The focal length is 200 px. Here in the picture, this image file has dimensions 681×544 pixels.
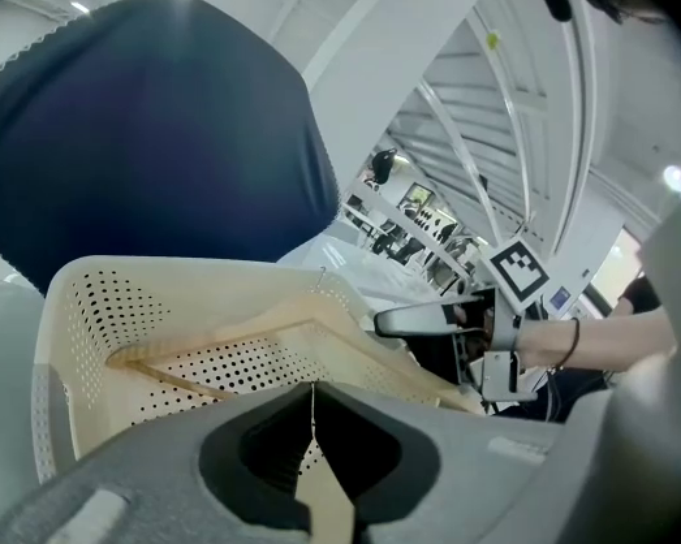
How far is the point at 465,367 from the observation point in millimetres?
191

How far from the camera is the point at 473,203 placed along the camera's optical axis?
47.21 inches

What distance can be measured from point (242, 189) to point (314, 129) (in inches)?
6.25

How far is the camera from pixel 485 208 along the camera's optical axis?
1099 mm

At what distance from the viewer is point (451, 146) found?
0.756 metres

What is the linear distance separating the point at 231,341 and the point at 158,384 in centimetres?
11.9

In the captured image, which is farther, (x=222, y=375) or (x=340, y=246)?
(x=340, y=246)

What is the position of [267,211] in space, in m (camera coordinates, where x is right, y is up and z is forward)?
(-0.109, 0.094, 0.281)

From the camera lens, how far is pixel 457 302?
187 millimetres

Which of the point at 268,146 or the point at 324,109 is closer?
the point at 268,146

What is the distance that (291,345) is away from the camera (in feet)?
1.053

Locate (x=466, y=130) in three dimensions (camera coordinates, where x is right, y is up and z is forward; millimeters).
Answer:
(954, 1046, 1186)

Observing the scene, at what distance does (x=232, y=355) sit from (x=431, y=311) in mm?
262

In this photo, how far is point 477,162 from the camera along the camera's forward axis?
58.55 inches

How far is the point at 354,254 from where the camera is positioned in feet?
4.859

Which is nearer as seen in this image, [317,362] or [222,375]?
[222,375]

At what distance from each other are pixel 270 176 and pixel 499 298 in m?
0.309
